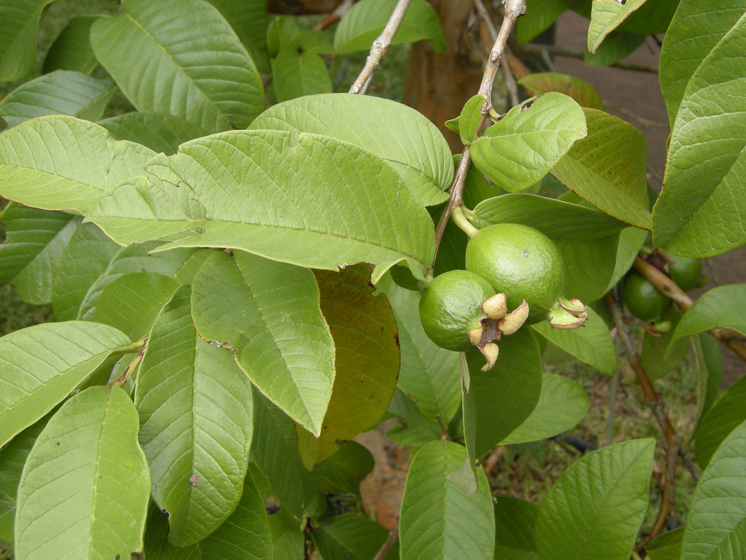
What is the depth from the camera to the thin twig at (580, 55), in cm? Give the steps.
Edges: (522, 45), (657, 70)
True span across the line of sight ~ 17.4 cm
Apparent span = sqrt((657 - 522)**2 + (70 - 45)**2) = 137 px
Focal length ~ 950 px
Distance = focal length * true span / apparent span = 950 * 17.4 / 137 = 120.7 cm
